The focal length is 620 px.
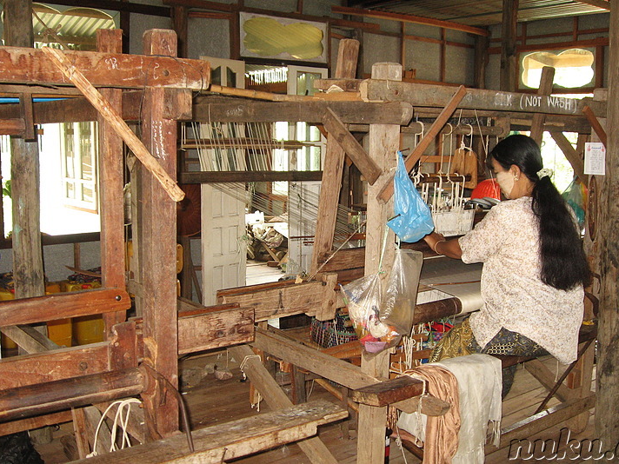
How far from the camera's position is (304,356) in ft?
11.1

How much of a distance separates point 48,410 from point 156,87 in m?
1.15

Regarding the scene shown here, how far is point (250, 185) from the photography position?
6.52m

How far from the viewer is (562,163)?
11901 millimetres

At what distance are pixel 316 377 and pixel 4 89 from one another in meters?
2.97

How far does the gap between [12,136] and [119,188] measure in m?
2.36

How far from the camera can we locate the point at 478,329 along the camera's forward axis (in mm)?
3426

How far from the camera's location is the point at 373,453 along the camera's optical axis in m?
3.01

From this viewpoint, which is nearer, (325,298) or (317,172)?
(325,298)

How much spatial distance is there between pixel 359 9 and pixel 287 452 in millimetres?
6078

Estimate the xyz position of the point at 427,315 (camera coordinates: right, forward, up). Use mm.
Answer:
(661, 3488, -470)

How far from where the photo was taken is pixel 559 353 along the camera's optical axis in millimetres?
3360

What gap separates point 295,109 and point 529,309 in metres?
1.60

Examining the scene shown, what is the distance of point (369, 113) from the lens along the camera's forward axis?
2979mm

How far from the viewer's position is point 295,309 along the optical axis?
3361 millimetres

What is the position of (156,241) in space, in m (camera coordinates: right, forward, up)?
(-0.55, 2.25, -0.03)

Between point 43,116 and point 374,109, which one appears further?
point 43,116

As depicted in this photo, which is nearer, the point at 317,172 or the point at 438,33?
the point at 317,172

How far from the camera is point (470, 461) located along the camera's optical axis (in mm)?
3232

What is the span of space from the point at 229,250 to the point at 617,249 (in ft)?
15.8

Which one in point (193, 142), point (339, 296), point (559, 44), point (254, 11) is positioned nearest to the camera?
point (339, 296)

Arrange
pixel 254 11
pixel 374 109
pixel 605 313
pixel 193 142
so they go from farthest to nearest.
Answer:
pixel 254 11
pixel 193 142
pixel 605 313
pixel 374 109

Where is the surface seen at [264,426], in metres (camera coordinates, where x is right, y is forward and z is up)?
(-0.16, 2.30, -0.71)
